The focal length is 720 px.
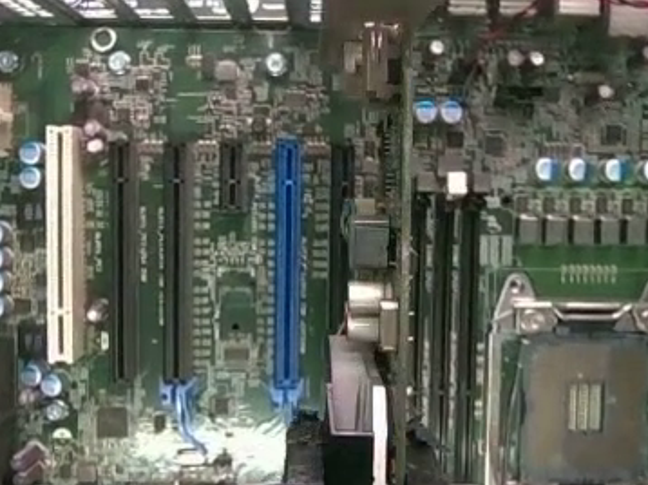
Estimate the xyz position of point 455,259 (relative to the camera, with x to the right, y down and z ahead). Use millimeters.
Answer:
(50, 6, 270)

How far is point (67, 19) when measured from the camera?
25.3cm

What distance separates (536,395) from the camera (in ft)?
0.906

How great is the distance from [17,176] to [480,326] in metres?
0.184

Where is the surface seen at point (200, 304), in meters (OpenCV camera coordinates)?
(-0.047, 0.024, 0.271)

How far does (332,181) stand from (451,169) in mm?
45

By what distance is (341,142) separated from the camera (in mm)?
268

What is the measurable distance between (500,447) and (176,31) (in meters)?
0.202

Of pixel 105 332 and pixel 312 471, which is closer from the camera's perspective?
pixel 312 471

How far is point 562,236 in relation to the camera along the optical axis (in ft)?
0.880

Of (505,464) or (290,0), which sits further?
(505,464)

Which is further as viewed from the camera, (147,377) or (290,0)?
(147,377)

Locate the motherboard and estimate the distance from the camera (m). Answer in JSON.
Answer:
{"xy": [200, 232], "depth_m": 0.270}

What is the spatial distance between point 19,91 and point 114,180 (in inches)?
1.98

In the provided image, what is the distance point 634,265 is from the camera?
0.900ft

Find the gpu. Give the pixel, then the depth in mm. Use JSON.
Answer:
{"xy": [361, 429], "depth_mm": 132}

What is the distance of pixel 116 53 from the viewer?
0.264 meters

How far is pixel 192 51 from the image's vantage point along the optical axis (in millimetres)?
265

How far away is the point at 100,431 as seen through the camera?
0.274m

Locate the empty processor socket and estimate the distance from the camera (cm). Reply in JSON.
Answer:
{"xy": [587, 404], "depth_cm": 27.7}
